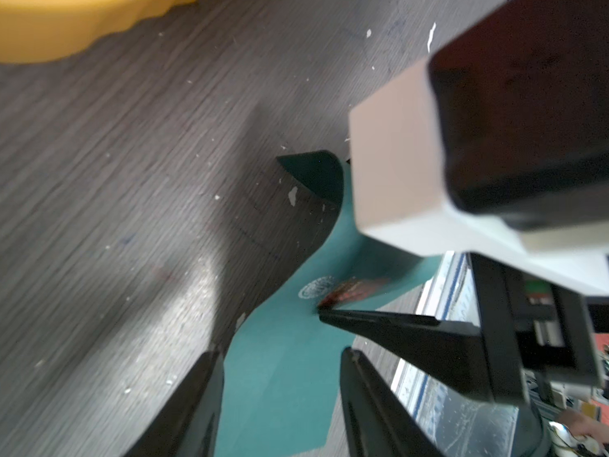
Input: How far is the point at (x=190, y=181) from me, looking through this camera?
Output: It's roughly 4.6 inches from the lens.
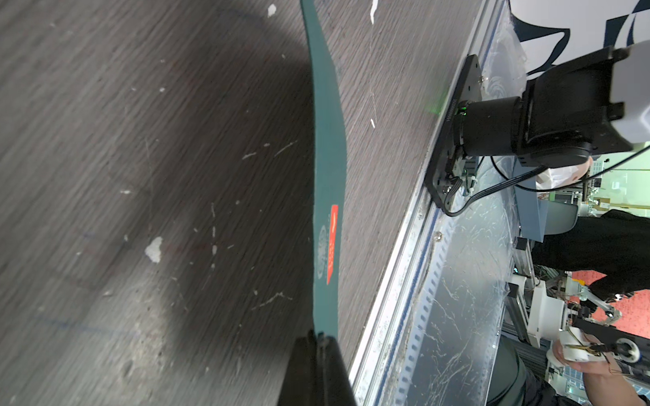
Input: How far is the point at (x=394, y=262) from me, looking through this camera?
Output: It's roughly 11.0 inches from the lens.
